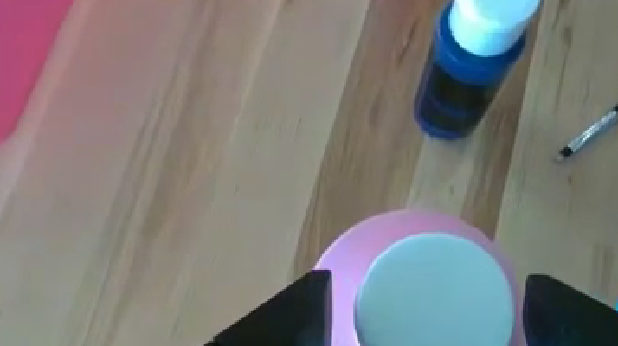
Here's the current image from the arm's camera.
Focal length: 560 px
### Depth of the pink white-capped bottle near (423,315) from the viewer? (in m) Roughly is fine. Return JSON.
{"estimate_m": 0.09}

